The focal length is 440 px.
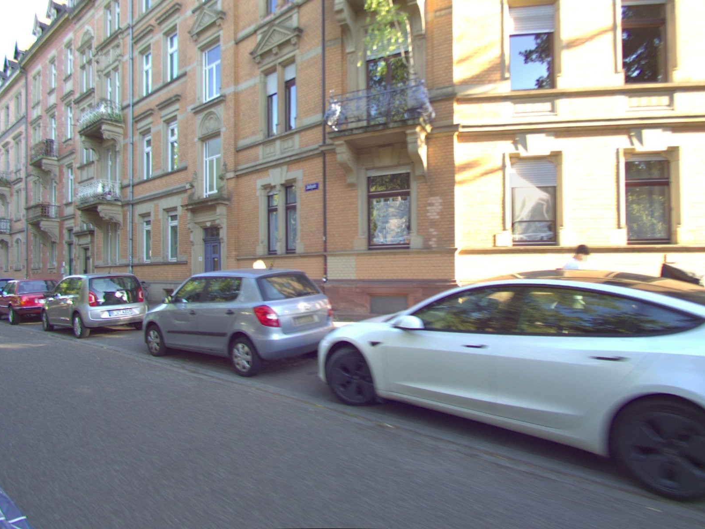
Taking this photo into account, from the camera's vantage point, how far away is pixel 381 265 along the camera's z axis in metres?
11.4

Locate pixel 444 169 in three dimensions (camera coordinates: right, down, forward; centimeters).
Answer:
(222, -225, 1079)

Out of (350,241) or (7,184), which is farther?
(7,184)

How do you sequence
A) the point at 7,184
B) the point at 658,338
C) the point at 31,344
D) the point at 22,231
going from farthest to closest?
the point at 7,184 → the point at 22,231 → the point at 31,344 → the point at 658,338

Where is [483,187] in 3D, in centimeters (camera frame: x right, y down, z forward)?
(313, -181, 1073)

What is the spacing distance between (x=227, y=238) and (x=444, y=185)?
307 inches

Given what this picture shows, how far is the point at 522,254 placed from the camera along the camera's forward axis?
1066cm

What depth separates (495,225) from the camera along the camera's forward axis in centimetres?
1070

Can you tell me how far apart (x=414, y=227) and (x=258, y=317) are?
19.7ft

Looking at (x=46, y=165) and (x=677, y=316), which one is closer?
(x=677, y=316)

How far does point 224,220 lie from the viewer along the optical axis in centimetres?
1488

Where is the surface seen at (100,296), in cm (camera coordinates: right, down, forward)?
(-587, 71, 994)

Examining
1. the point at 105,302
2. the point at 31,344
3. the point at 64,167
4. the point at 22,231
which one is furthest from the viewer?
the point at 22,231

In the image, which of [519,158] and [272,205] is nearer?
[519,158]

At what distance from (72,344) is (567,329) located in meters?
9.37

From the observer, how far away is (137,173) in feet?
64.2

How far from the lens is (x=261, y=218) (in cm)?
1396

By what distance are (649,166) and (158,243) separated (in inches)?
667

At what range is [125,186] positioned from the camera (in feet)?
65.5

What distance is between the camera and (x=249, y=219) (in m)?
14.4

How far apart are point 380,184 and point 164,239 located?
31.8 feet

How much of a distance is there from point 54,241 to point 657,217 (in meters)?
29.5

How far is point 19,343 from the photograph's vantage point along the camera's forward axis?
9297 mm
